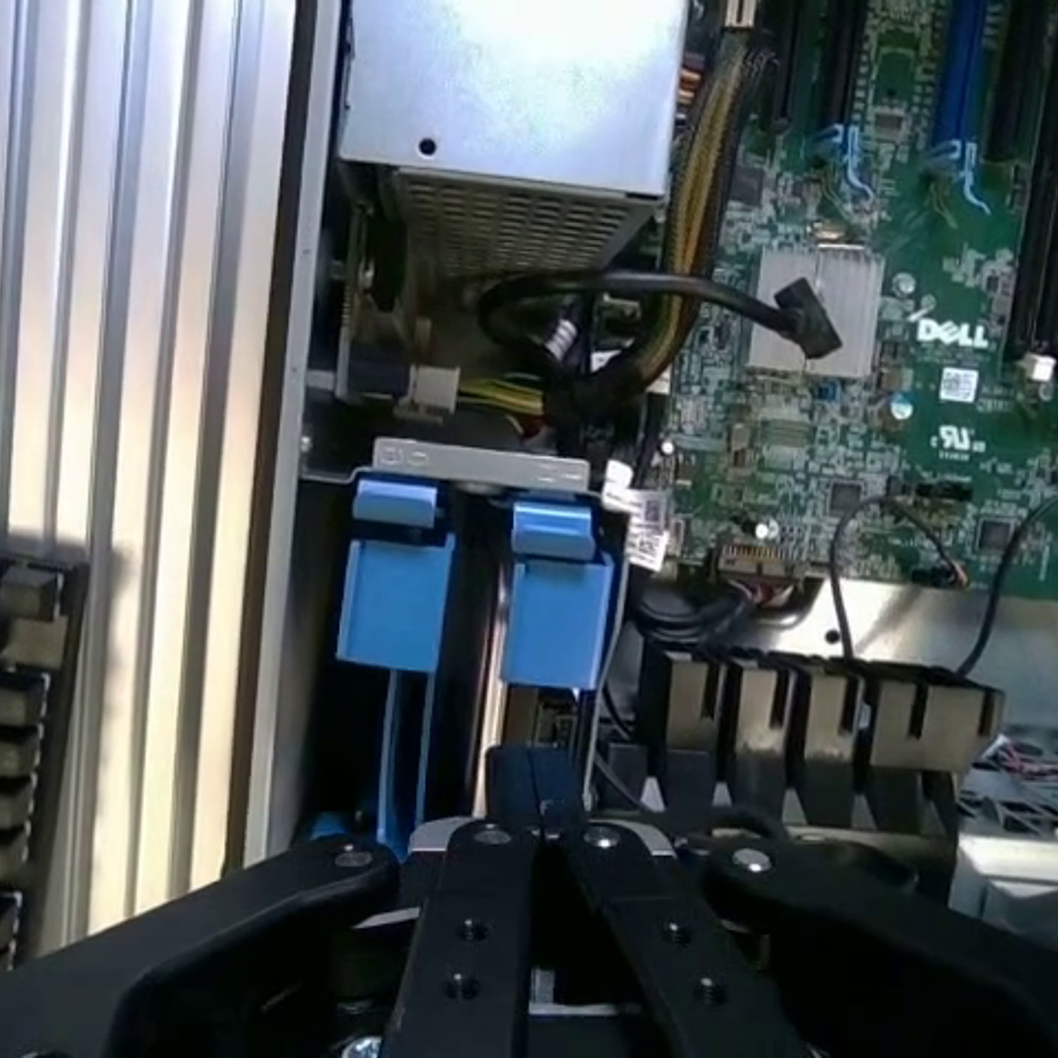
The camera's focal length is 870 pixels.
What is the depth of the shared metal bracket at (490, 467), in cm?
17.7
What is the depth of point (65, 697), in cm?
32.9
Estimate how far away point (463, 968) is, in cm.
7.9
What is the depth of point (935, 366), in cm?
31.6
